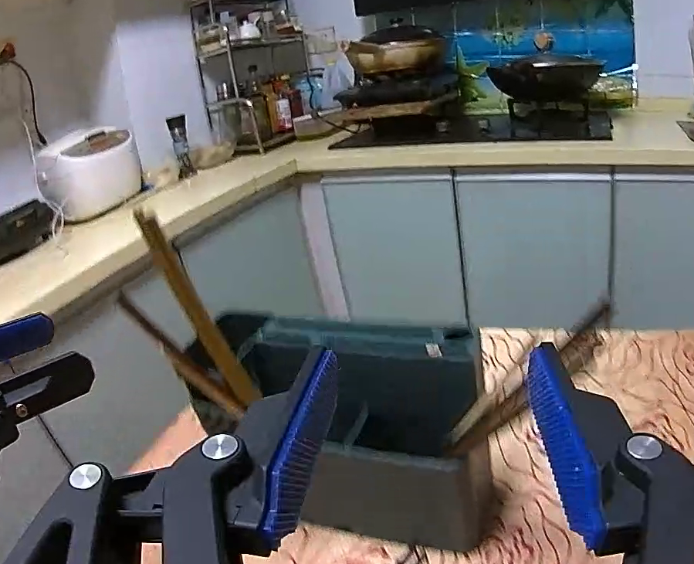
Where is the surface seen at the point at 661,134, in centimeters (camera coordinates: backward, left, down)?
(-88.6, -72.0, -33.6)

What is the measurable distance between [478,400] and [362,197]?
3.159 ft

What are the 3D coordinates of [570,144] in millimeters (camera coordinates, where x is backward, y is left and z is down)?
(-913, -477, -296)

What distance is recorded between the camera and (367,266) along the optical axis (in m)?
1.295

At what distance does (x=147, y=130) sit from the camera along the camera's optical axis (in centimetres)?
123.6

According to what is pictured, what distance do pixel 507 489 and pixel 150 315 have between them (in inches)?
29.65

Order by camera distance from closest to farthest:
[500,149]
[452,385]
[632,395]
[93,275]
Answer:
1. [452,385]
2. [632,395]
3. [93,275]
4. [500,149]

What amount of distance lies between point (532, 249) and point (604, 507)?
1.055 metres

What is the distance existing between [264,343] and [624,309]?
968 millimetres

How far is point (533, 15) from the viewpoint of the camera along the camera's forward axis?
1228 millimetres

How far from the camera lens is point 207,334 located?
0.291m

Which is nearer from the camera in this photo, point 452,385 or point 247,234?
point 452,385

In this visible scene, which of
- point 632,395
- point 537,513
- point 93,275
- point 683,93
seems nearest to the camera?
point 537,513

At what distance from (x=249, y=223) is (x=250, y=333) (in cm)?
78.3

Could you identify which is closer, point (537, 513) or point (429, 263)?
point (537, 513)

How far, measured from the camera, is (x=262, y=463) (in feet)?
0.271

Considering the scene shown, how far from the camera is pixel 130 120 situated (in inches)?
47.03

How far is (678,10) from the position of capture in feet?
3.233

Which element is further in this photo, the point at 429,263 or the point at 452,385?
the point at 429,263

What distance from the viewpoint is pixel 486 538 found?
0.315 m

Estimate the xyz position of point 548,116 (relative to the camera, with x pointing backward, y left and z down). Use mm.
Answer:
(-1166, -545, -455)

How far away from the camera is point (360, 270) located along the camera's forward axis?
1316 mm

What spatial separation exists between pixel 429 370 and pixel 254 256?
0.923 m
